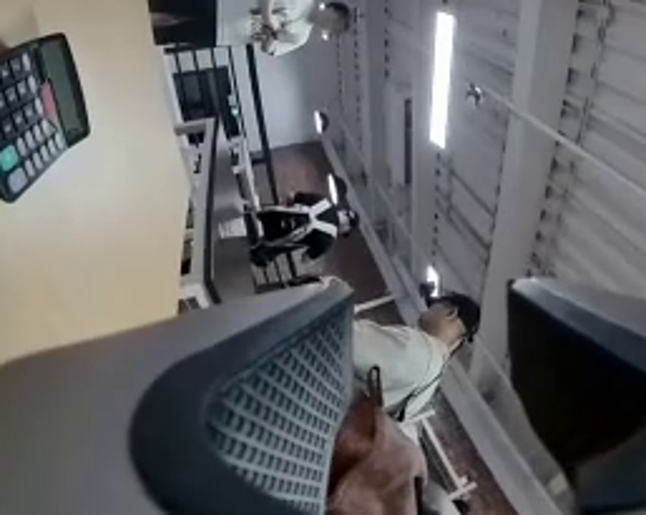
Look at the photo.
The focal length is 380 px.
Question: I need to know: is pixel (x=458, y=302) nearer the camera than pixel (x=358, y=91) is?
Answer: yes

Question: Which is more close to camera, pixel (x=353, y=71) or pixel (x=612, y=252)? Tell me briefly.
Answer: Comparing how far pixel (x=353, y=71) and pixel (x=612, y=252) are from the camera, the nearer is pixel (x=612, y=252).

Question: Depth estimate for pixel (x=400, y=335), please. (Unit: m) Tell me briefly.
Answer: Seen from the camera, pixel (x=400, y=335) lies at a depth of 1.29 m.

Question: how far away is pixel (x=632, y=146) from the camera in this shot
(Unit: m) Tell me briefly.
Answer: From where the picture was taken, pixel (x=632, y=146) is about 1.78 m away.

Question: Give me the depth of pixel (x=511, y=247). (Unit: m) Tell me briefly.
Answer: In camera coordinates, pixel (x=511, y=247) has a depth of 3.15 m.

